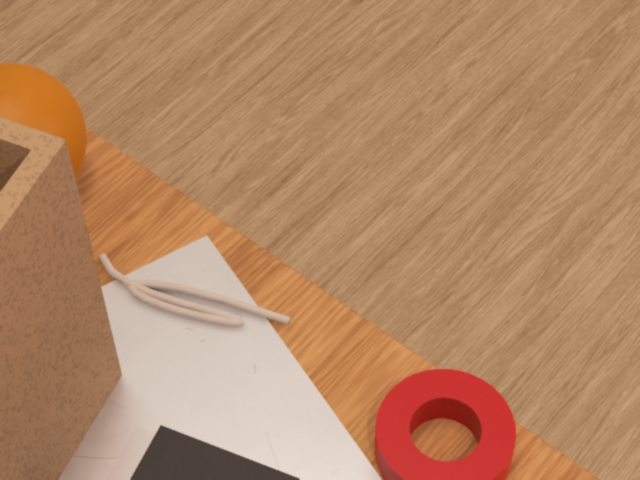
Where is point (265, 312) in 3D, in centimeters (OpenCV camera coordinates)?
(-2.6, 3.5, 67.8)

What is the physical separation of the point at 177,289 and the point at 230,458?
0.137m

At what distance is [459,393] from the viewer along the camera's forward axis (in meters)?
0.634

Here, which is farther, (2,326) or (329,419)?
(329,419)

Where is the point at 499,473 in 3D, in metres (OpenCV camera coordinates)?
(0.078, 0.101, 0.610)

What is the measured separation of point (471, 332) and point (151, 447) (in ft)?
3.811

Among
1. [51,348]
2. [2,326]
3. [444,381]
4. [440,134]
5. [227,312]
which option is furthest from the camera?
[440,134]

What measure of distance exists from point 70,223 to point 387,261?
123.4cm

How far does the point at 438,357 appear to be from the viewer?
5.540 ft

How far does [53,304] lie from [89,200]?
0.169 m

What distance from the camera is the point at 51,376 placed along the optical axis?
58.6cm

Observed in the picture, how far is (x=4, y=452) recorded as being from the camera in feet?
1.859

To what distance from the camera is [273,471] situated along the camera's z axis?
0.569 metres

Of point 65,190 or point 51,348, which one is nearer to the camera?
point 65,190

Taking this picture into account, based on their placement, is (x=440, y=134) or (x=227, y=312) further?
(x=440, y=134)

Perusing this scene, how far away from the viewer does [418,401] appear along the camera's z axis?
0.632 meters

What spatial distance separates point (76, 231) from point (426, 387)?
17.8 cm

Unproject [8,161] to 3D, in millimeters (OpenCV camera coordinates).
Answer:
(-119, -30, 537)

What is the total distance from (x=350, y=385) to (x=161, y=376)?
0.089m

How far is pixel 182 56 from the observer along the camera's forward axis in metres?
1.990

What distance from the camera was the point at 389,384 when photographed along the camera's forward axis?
65.9cm

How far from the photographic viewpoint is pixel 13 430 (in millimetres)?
568

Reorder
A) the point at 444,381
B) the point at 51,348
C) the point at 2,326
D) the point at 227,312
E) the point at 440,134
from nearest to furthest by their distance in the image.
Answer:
the point at 2,326
the point at 51,348
the point at 444,381
the point at 227,312
the point at 440,134
